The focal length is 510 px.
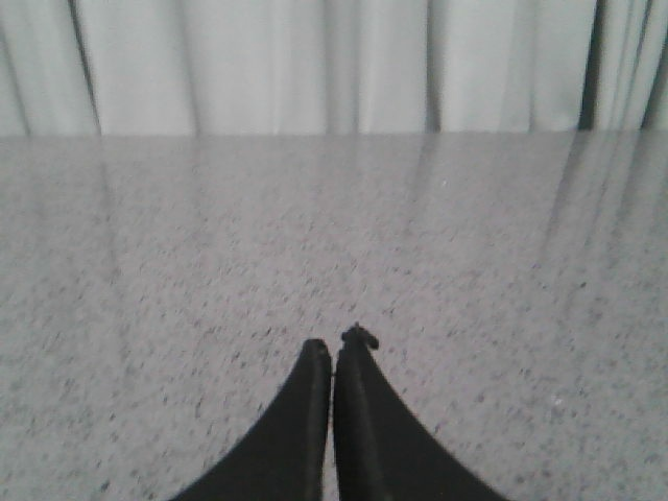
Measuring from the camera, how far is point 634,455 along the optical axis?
0.203 metres

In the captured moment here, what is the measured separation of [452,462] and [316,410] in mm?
23

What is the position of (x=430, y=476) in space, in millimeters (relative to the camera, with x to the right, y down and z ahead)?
(12, 31, 66)

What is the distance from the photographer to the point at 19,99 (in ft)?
1.788

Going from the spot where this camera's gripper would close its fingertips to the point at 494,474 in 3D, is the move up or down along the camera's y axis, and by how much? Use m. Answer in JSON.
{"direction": "down", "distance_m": 0.057}

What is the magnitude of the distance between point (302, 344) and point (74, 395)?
0.329 ft

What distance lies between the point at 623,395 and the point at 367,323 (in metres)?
0.122

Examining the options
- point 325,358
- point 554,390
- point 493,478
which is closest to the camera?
point 325,358

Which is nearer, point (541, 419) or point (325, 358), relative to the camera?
point (325, 358)

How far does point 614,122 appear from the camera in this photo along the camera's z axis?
0.748 metres

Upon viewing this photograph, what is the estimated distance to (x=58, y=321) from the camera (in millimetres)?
264

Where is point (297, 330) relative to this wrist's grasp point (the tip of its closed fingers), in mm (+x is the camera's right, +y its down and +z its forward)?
(-19, 19, 149)

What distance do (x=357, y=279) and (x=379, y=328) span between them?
0.051m

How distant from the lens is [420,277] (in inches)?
12.67

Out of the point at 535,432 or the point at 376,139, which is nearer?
the point at 535,432

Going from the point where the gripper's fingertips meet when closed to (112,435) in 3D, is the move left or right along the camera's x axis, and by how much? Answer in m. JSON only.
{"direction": "left", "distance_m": 0.085}

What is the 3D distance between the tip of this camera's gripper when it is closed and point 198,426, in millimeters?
114

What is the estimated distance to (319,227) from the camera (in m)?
0.385

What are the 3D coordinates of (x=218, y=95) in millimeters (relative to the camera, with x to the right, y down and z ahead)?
(-134, -155, 596)

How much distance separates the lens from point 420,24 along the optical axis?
61.9 cm

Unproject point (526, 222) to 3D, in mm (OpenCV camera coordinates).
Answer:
(153, -6, 411)

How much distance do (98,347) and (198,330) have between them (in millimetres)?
46

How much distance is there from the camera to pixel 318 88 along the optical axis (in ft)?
1.994

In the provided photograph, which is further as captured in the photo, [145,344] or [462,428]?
[145,344]

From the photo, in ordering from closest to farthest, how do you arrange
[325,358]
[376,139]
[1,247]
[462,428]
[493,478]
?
[325,358]
[493,478]
[462,428]
[1,247]
[376,139]

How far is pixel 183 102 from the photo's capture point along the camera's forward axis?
1.896ft

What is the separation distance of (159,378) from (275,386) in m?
0.052
